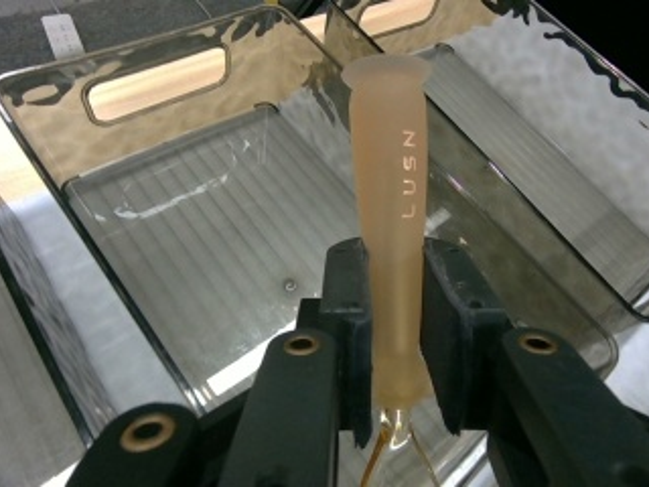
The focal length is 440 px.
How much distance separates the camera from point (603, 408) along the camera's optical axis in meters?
0.052

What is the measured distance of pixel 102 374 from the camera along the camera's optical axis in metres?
0.218

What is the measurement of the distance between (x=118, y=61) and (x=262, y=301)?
14.3cm

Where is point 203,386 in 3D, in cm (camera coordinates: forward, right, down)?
(22.1, -5.9, 7.1)

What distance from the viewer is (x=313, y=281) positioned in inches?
10.12

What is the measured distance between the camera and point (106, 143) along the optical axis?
0.863 feet

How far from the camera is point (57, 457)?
0.197 m

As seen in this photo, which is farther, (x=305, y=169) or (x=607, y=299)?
(x=305, y=169)

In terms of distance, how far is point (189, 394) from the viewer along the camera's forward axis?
20.7 centimetres

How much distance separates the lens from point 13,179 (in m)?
0.260

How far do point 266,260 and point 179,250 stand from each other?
0.049m

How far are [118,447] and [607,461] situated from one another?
56 mm

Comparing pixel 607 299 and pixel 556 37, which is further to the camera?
pixel 556 37

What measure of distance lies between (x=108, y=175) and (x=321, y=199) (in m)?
0.129

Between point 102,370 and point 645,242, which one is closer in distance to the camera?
point 102,370

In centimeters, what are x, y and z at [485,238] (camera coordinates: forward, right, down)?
(21.2, 8.0, -0.2)

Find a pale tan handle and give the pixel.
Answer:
(388, 203)

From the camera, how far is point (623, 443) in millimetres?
46
